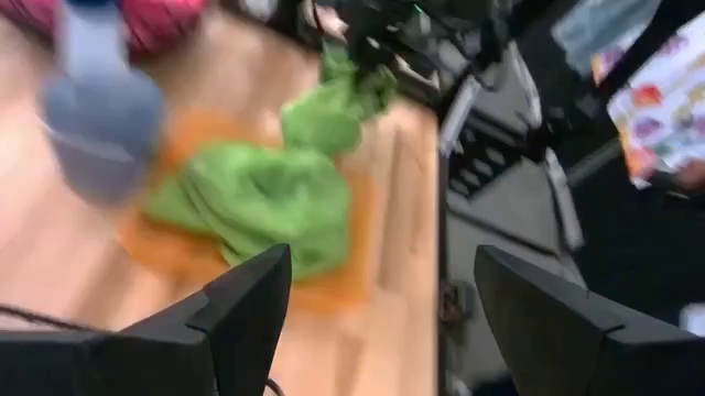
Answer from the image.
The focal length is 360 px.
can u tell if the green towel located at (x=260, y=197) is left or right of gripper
Left.

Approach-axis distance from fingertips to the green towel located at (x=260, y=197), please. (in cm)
About 26.7 centimeters.

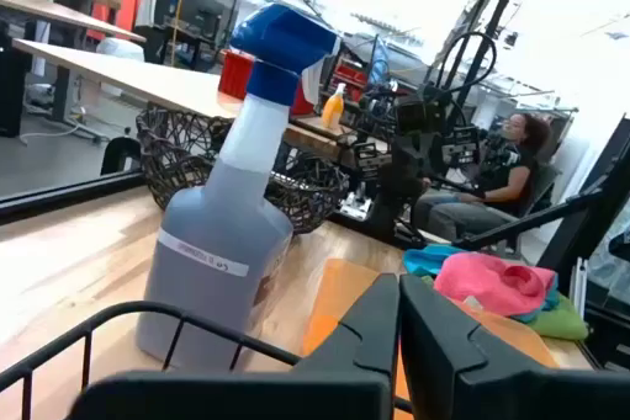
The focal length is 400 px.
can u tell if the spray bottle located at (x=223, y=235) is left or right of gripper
Left.

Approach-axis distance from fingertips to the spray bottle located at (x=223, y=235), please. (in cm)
About 15.8 centimeters.

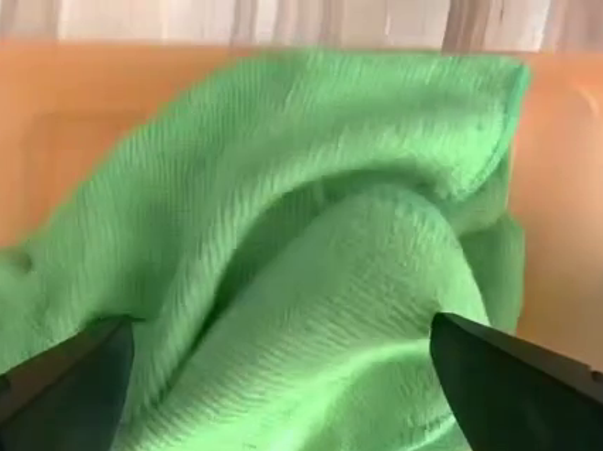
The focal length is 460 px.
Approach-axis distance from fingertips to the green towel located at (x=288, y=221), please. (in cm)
About 2.2 centimeters.

